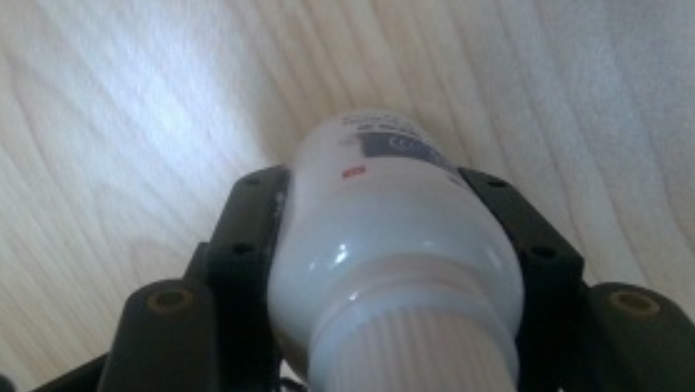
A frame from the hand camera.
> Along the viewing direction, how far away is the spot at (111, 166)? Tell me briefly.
116 mm.
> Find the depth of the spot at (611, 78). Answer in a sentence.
It's 115 mm away.
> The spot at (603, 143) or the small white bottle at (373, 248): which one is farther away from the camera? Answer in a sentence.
My answer is the spot at (603, 143).
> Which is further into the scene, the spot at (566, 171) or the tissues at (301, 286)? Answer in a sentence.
I can't spot any tissues.
